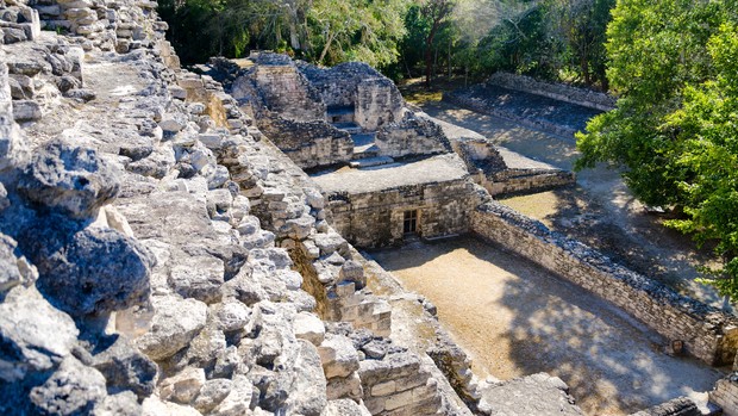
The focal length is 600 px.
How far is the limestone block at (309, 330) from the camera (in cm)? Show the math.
Edge pixels: (293, 320), (325, 334)
Real span: about 24.2 cm
Apparent span = sqrt((325 - 293)^2 + (334 - 320)^2) = 35 px
Distance from the camera = focal length * real span / apparent span = 600 * 24.2 / 35 = 414.9 cm
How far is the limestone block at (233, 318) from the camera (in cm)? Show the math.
Edge pixels: (216, 314), (250, 314)
Real span: about 18.1 cm
Apparent span = 250 - 216 = 34 px
Distance from the camera = focal length * real span / apparent span = 600 * 18.1 / 34 = 319.4 cm
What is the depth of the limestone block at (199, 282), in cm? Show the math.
Edge pixels: (168, 279), (224, 279)
Real span: about 30.5 cm
Apparent span = 224 - 168 = 56 px
Distance from the camera = focal length * real span / apparent span = 600 * 30.5 / 56 = 326.8 cm
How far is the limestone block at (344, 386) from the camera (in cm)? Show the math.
Edge pixels: (326, 386), (362, 386)
Real span: about 26.4 cm
Apparent span = 362 - 326 = 36 px
Distance from the camera = focal length * real span / apparent span = 600 * 26.4 / 36 = 440.0 cm
